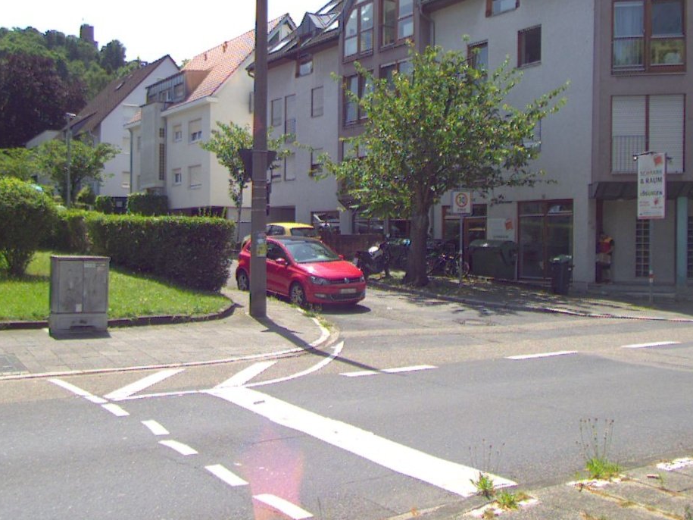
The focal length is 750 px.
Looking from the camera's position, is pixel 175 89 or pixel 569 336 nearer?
pixel 569 336

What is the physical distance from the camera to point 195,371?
8.91 metres

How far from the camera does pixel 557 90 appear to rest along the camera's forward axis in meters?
24.8

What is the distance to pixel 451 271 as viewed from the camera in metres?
24.4

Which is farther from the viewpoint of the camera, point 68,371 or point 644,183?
point 644,183

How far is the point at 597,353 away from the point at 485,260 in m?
13.4

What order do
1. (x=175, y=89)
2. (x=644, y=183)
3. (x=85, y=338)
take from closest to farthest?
(x=85, y=338), (x=644, y=183), (x=175, y=89)

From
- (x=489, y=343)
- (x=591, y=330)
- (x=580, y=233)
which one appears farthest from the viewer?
(x=580, y=233)

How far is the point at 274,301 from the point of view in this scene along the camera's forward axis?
628 inches

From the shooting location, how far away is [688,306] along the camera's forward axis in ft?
64.4

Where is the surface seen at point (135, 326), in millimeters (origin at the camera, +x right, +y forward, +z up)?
(-3420, 11823, -1029)

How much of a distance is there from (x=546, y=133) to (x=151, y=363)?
19.0 metres

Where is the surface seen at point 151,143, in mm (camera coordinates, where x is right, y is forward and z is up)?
(-13218, 48946, 7521)

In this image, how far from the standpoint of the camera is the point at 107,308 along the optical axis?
40.4 ft

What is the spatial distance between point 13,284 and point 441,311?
8851mm

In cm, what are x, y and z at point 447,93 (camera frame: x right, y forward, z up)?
(288, 2215, 467)

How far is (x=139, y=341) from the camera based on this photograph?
10679mm

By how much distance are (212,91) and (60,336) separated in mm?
35531

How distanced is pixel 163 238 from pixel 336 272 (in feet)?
13.0

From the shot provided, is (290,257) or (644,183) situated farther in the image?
(644,183)

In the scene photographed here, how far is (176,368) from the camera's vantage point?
9085mm

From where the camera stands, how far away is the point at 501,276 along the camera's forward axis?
23.3 m

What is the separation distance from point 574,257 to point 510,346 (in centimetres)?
1371
